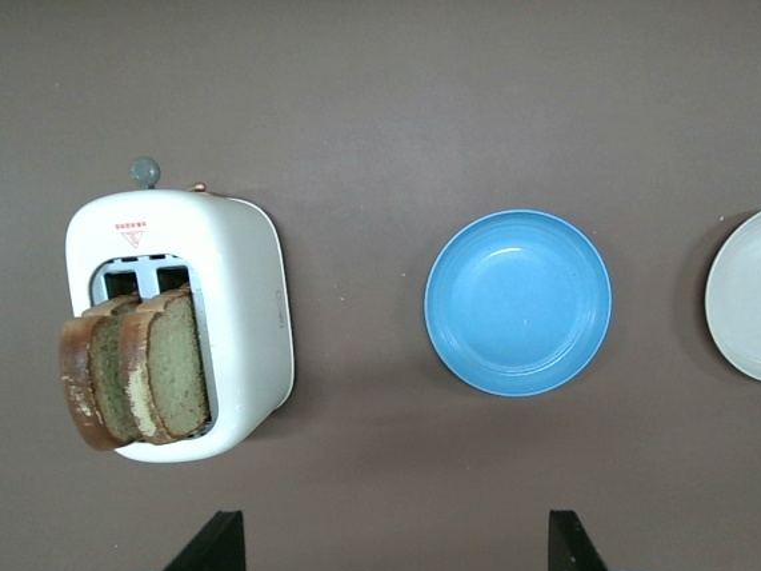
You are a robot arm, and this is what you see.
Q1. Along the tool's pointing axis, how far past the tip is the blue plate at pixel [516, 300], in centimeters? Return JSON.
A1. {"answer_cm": 40.7}

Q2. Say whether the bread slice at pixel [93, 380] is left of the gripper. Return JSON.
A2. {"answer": true}

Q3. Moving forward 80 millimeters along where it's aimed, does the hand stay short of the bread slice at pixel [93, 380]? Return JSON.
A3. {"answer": true}

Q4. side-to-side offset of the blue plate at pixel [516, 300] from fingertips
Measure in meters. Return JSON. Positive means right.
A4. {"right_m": 0.103}

